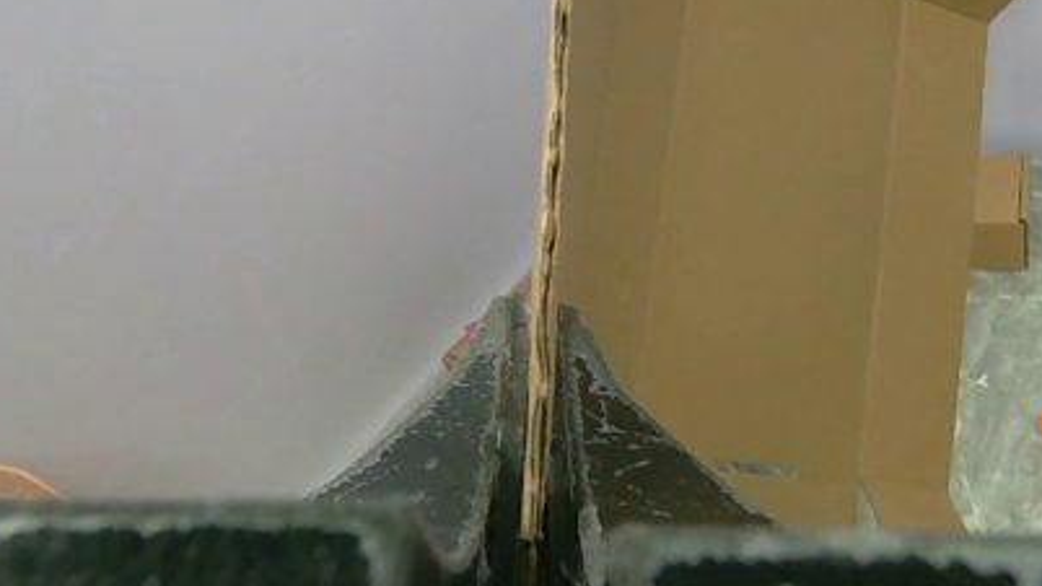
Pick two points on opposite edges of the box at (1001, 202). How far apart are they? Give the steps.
Physical size ~ 9.6 cm
Edge pixels: (999, 268), (1003, 156)
Apparent size = sqrt((1003 - 999)**2 + (268 - 156)**2) = 112 px
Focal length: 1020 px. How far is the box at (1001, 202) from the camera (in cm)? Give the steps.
Depth = focal length * physical size / apparent size = 1020 * 9.6 / 112 = 87.4 cm
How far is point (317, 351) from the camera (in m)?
0.83
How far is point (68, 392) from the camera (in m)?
0.67
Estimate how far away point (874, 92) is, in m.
0.48
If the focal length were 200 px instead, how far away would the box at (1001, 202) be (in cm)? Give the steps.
Depth = focal length * physical size / apparent size = 200 * 9.6 / 112 = 17.1 cm
